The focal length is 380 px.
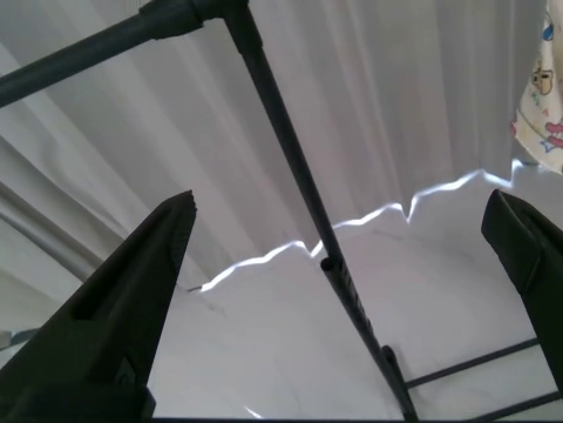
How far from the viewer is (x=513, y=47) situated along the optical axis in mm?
1139

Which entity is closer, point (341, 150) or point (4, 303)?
point (341, 150)

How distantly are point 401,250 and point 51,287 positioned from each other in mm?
1300

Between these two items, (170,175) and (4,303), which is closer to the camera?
(170,175)

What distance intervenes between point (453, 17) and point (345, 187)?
655 mm

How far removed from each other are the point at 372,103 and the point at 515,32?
1.565 ft

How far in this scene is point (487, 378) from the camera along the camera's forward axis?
1.018 metres

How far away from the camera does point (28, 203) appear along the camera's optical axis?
1.241 meters

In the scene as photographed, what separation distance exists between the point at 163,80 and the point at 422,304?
1.046 metres

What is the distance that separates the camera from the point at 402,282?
131.7cm

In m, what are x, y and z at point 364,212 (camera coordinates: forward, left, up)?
(1.549, -0.339, -0.002)

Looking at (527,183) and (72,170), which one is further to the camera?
(527,183)

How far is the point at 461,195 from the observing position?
1461mm

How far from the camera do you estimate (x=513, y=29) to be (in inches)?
43.49

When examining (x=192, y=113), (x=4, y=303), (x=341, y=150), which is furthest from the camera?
(x=4, y=303)

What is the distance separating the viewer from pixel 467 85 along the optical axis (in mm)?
1240

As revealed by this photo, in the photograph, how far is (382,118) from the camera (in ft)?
4.100

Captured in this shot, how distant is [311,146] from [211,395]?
0.909 meters

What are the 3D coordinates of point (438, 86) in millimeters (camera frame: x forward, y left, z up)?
(1224, -515, 411)

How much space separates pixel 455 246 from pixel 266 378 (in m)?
0.801

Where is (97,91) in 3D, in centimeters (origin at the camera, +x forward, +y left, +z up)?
(105.6, 48.8, 32.2)

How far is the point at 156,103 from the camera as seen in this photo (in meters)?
1.113

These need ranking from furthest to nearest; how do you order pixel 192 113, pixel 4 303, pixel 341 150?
pixel 4 303
pixel 341 150
pixel 192 113
